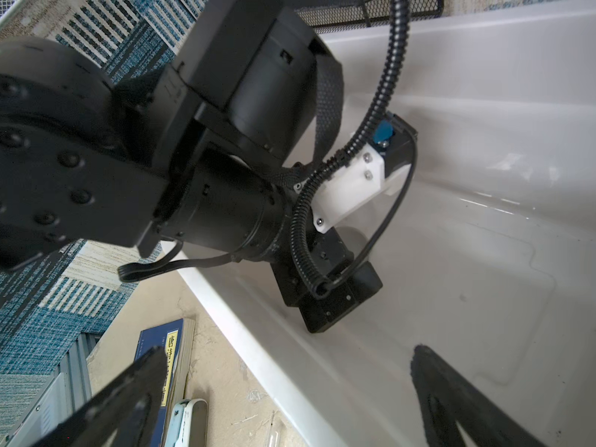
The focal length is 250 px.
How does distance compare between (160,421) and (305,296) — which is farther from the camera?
(160,421)

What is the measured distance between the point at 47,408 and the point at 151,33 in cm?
71.8

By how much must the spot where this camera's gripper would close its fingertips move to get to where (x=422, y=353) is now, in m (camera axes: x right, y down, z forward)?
(0.048, -0.006, -0.004)

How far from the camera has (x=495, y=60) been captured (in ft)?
0.532

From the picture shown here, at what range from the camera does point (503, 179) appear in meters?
0.232

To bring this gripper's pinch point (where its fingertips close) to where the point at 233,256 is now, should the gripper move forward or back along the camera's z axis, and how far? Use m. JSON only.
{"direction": "forward", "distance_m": 0.070}

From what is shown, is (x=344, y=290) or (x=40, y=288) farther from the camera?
(x=40, y=288)

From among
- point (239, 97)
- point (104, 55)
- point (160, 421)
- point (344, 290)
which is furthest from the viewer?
point (104, 55)

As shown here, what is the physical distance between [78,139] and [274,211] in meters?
0.103

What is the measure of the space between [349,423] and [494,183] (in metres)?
0.238

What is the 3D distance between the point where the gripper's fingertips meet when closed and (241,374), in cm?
27.4

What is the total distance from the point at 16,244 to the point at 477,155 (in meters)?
0.304

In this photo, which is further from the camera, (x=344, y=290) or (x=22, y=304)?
(x=22, y=304)

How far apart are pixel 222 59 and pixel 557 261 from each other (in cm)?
29.4

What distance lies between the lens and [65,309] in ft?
1.693

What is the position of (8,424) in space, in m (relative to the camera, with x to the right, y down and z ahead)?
(-0.617, 0.401, 0.518)

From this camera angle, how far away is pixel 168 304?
1.474 feet

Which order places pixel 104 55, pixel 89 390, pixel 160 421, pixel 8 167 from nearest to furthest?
pixel 8 167, pixel 160 421, pixel 104 55, pixel 89 390

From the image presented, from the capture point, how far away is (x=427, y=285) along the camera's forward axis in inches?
10.25

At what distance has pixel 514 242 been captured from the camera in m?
0.241

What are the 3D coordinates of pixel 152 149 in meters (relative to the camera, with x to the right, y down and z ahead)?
(-0.063, -0.030, 0.106)

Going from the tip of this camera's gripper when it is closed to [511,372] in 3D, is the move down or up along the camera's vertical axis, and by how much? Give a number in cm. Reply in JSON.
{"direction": "down", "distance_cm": 6.2}

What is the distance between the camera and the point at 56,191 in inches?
3.36

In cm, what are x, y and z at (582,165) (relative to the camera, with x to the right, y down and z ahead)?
(19.7, -3.8, 18.1)

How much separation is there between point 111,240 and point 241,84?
3.37 inches

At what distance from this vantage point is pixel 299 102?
0.125m

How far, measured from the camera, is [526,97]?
0.168m
